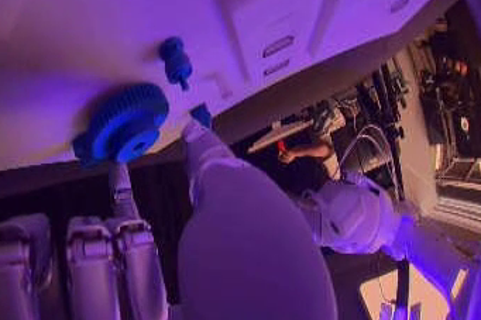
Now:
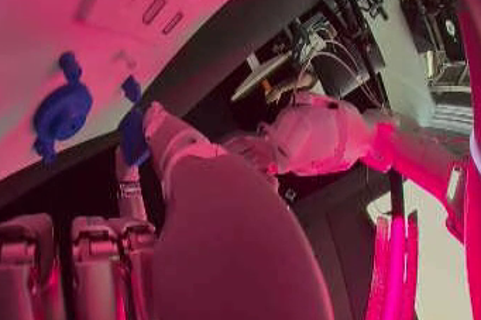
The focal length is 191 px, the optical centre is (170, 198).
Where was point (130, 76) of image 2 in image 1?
[203, 105]
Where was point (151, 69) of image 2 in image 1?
[226, 105]
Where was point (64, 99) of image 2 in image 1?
[145, 100]
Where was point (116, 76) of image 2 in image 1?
[194, 99]
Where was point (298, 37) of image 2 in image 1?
[323, 109]
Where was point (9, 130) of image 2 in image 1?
[52, 109]
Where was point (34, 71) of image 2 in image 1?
[130, 37]
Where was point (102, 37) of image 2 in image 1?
[219, 45]
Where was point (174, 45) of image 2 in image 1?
[253, 89]
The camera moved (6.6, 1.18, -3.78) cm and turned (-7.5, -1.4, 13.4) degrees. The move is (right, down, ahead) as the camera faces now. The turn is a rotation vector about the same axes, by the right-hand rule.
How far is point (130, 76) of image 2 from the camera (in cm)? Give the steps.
Match in image 1: (203, 105)
Lens distortion: too large to triangulate
Estimated depth: about 21.0 cm
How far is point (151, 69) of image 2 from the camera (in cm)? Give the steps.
Match in image 1: (226, 105)
Lens distortion: too large to triangulate
Estimated depth: about 23.4 cm
